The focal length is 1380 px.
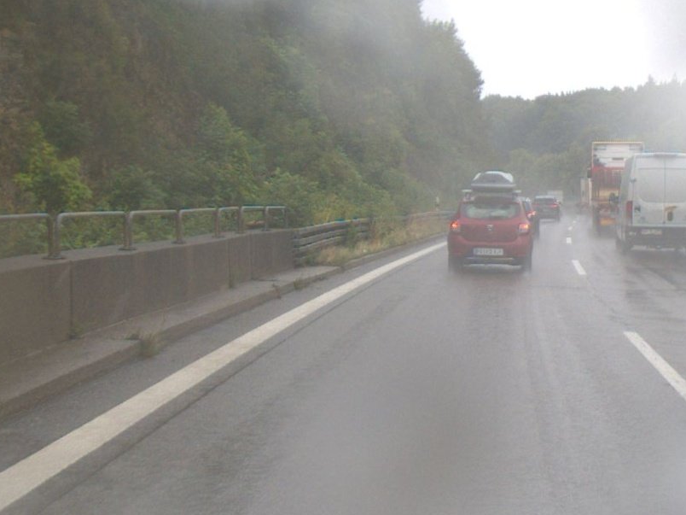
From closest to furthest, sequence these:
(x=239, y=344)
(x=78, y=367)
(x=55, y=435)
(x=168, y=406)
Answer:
(x=55, y=435), (x=168, y=406), (x=78, y=367), (x=239, y=344)

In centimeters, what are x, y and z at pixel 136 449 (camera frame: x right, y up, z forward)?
(-121, -108, 844)

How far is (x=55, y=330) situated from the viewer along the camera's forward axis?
1242 cm

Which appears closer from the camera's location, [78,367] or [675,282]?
[78,367]

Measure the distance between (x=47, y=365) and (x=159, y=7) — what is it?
3184 cm

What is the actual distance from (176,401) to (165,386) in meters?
0.92

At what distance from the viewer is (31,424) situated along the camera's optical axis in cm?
958

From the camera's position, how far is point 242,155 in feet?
132

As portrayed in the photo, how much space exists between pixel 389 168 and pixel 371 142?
34.3 ft

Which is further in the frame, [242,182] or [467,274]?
[242,182]

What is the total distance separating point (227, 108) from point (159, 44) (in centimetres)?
382

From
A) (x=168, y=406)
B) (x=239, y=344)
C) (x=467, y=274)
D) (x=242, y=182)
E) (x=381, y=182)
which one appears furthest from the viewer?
(x=381, y=182)

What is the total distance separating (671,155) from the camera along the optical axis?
3350 cm

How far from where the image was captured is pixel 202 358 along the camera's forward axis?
13006 mm

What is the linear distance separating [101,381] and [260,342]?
3475mm

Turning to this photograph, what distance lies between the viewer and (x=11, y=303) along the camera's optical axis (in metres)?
11.2

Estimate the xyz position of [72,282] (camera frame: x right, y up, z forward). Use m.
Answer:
(-2.45, -0.21, 13.05)

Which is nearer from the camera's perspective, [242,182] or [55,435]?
[55,435]

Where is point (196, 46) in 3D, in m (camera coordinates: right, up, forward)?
(-4.48, 6.19, 43.05)

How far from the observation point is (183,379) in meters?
11.6

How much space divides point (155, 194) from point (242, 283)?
12811 millimetres

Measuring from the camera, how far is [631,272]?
3362 centimetres

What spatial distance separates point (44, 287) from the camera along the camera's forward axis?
40.5 ft
